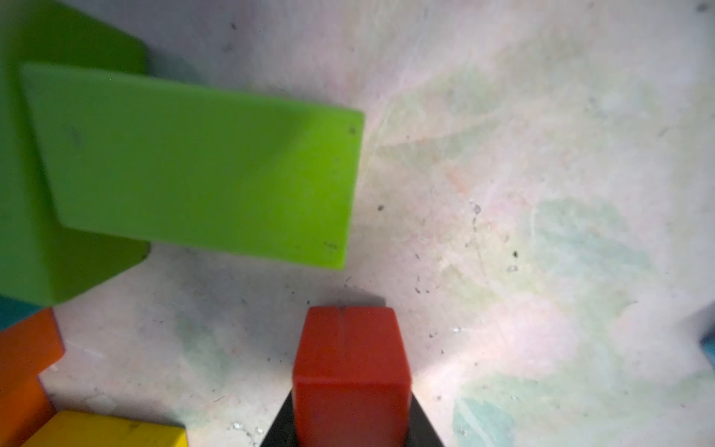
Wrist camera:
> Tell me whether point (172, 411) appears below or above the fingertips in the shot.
below
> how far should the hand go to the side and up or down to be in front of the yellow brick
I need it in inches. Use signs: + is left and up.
+4.6, -1.1
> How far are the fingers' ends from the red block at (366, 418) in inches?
1.3
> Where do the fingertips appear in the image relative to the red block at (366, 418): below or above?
above
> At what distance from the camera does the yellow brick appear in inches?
4.1
